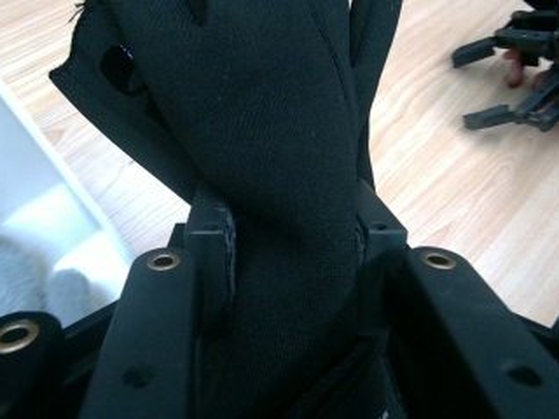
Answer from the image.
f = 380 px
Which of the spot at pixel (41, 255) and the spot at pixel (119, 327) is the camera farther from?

The spot at pixel (41, 255)

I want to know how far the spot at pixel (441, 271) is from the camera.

0.075 metres

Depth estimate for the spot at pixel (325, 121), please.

0.089 metres

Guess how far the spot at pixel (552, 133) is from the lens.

0.435 metres

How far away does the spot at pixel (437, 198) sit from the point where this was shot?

0.374 metres

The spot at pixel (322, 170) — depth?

0.087 metres

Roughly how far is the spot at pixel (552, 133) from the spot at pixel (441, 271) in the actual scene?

0.459 metres

